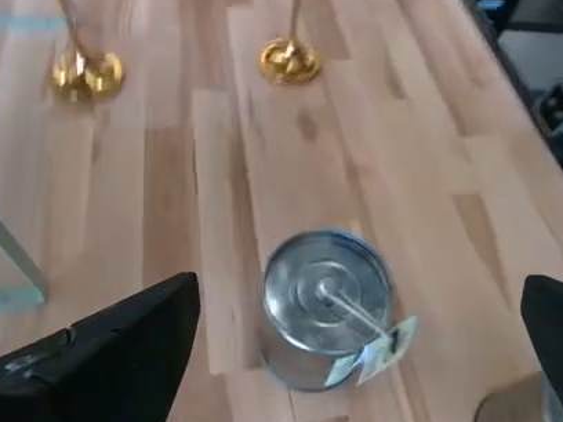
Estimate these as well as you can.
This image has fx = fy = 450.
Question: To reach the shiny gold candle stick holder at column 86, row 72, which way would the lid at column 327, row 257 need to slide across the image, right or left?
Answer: Left.

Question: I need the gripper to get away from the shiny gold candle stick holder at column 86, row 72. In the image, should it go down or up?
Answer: Down.

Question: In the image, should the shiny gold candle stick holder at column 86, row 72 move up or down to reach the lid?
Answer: Down.

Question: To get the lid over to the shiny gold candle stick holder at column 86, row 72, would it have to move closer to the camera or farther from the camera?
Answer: Farther.

